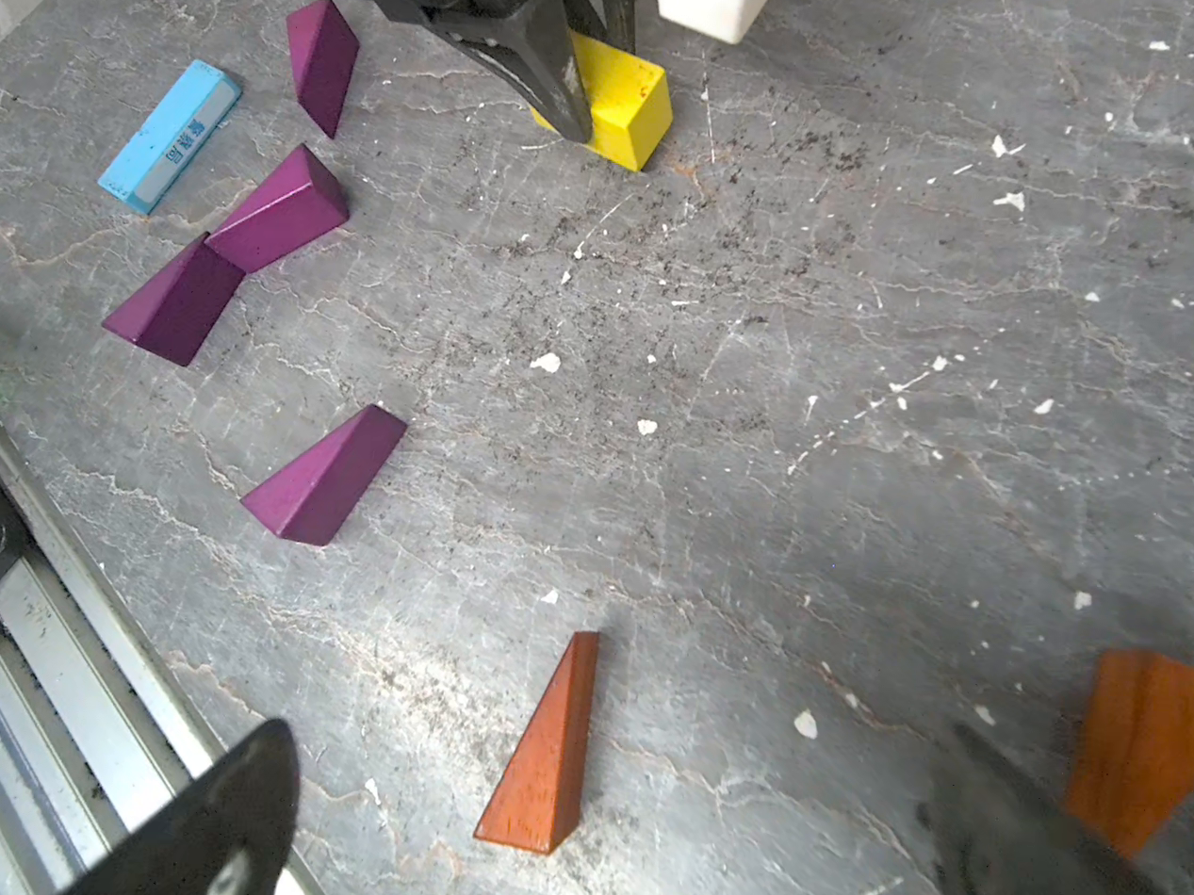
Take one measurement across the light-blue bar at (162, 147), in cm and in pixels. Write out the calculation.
Real span ≈ 8.6 cm
Endpoints: (120, 200), (223, 71)
Apparent span = sqrt((223 - 120)^2 + (200 - 71)^2) = 165 px
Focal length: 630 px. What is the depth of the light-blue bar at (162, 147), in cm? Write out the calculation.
Distance from the camera = focal length * real span / apparent span = 630 * 8.6 / 165 = 32.8 cm
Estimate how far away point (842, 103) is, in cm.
28.4
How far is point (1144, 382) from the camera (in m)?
0.224
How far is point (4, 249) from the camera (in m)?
0.365
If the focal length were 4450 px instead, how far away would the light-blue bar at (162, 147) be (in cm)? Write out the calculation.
Distance from the camera = focal length * real span / apparent span = 4450 * 8.6 / 165 = 231.9 cm
